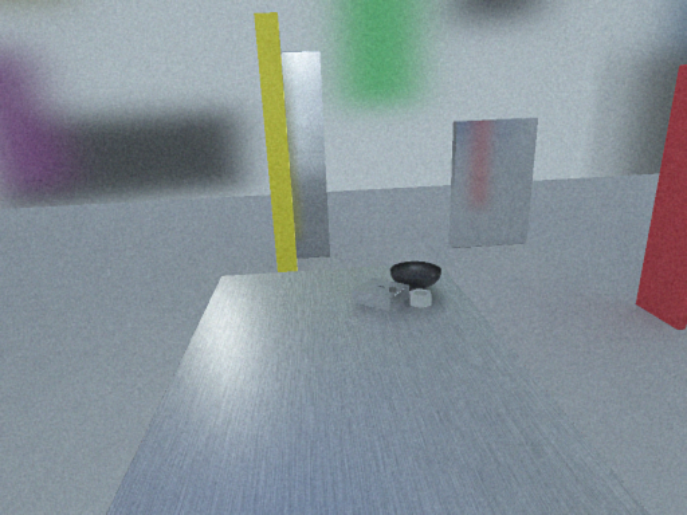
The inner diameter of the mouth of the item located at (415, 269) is 0.10m.
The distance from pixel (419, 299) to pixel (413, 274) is 0.14m.
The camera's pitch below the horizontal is 19 degrees.
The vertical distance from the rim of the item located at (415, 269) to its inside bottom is 0.03m.
